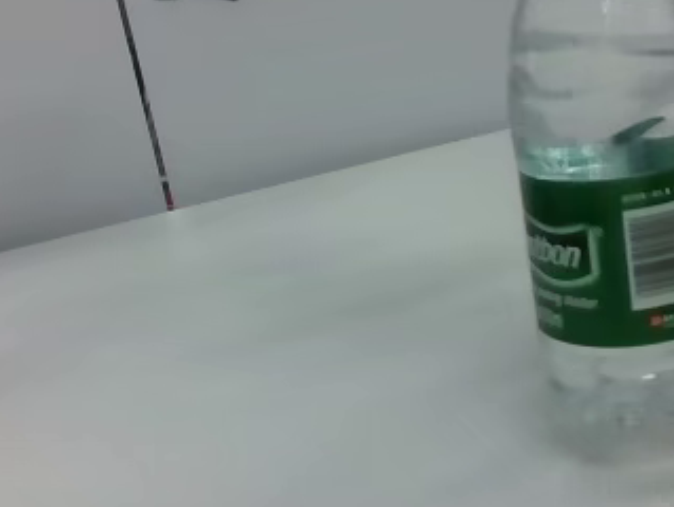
What depth does the camera see the spot at pixel 22,429 at?
Options: 550 mm | 916 mm | 1526 mm | 330 mm
550 mm
Using depth, how far is the spot at pixel 493,3 from the spot at pixel 83,98?
Options: 595 mm | 279 mm | 1269 mm
279 mm
Are the camera and the spot at pixel 391,499 separated by more than 300 mm?
Options: Yes | No
Yes
Could you estimate how far the spot at pixel 660,157 is from the camera?
Options: 389 mm | 188 mm | 806 mm
389 mm
Compared with the spot at pixel 493,3, is the spot at pixel 584,307 farther from the camera?
Options: Yes | No
No
Estimate depth: the spot at pixel 26,134.
Options: 1740 mm | 828 mm | 394 mm
828 mm
the depth at the spot at pixel 83,98?
Options: 830 mm | 1732 mm
830 mm
